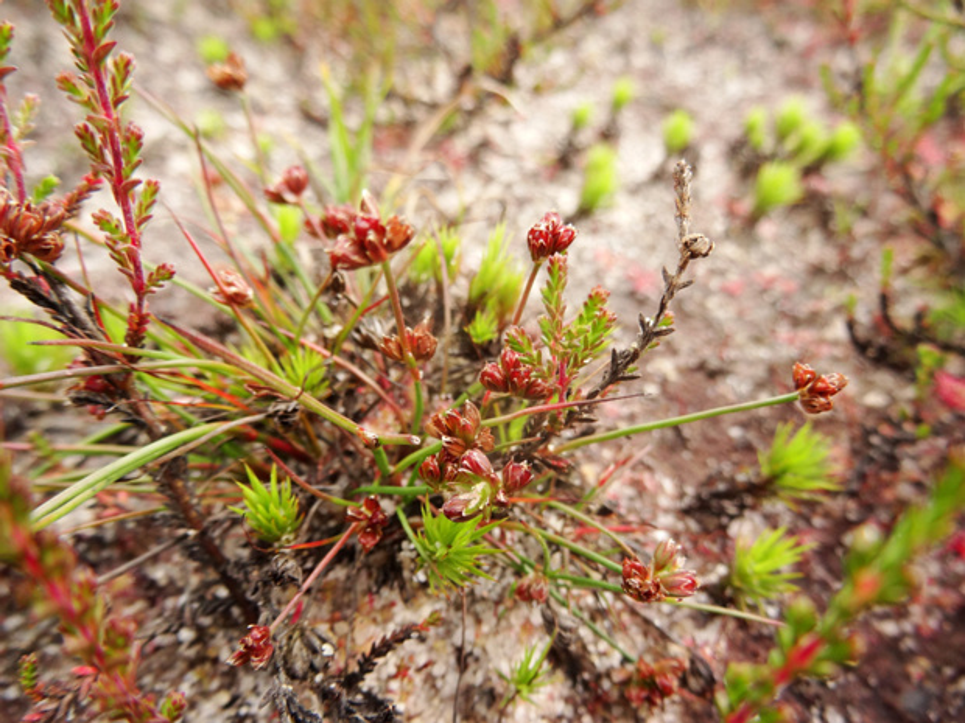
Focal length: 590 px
- Kindly provide the distance between the reddish-brown flower head near (363, 237) and the cluster of buds near (469, 465). Use m. Round it. Leave out the unit.
= 0.02
- Actual length of the small green sprout near (497, 277), please. Use m. Round it. Leave out the unit.
= 0.01
- Of the reddish-brown flower head near (363, 237) and the small green sprout near (497, 277), which is a longer way from the camera?
= small green sprout
